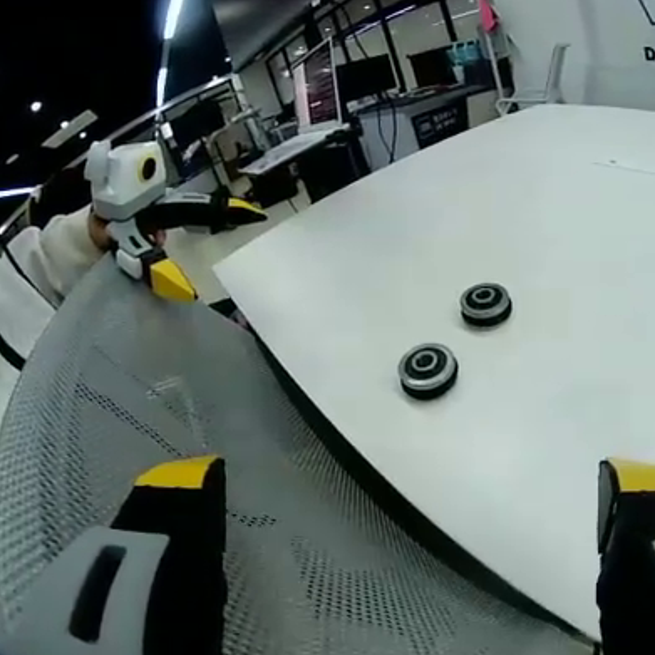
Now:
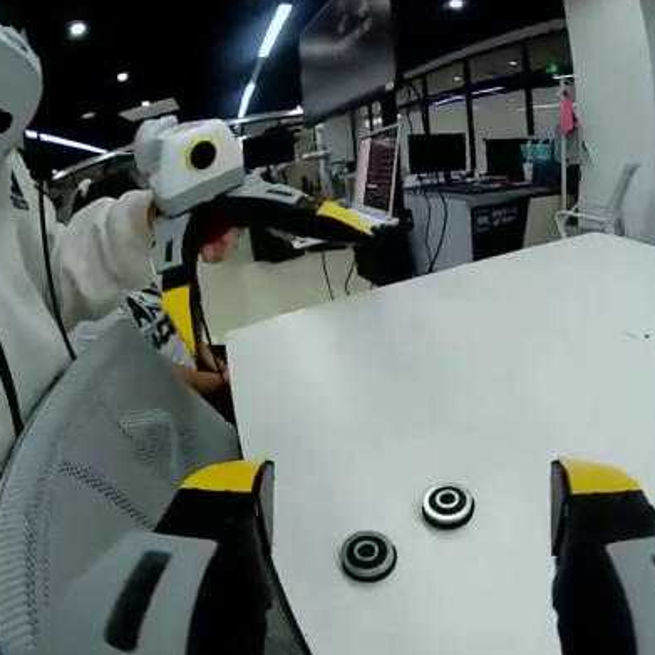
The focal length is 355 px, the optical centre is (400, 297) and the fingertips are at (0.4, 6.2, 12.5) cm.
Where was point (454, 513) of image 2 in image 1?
[493, 306]
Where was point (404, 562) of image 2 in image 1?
[462, 366]
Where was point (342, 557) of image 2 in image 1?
[401, 373]
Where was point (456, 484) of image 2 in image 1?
[488, 284]
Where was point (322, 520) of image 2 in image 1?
[365, 360]
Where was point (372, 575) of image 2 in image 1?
[435, 386]
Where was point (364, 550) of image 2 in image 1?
[422, 361]
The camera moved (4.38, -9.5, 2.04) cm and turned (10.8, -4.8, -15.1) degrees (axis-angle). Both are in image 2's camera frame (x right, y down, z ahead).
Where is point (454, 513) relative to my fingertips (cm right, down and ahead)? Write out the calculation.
Match in image 1: (493, 306)
Lens distortion: too large to triangulate
Estimated depth ≈ 24.7 cm
Right of the camera ≈ 4.4 cm
Down from the camera ≈ 17.5 cm
From the fingertips = (right, down, depth) − fingertips = (4.4, 17.5, 24.7) − (0.4, 6.2, 12.5) = (4.0, 11.3, 12.2) cm
If I closed now, would that point be between the fingertips? no
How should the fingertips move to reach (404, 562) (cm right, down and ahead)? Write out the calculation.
Match in image 1: (462, 366)
Lens distortion: too large to triangulate
Estimated depth ≈ 22.3 cm
Right of the camera ≈ 0.3 cm
Down from the camera ≈ 20.9 cm
From the fingertips = (right, down, depth) − fingertips = (0.3, 20.9, 22.3) − (0.4, 6.2, 12.5) = (-0.1, 14.7, 9.8) cm
If I closed now, would that point be between the fingertips? no
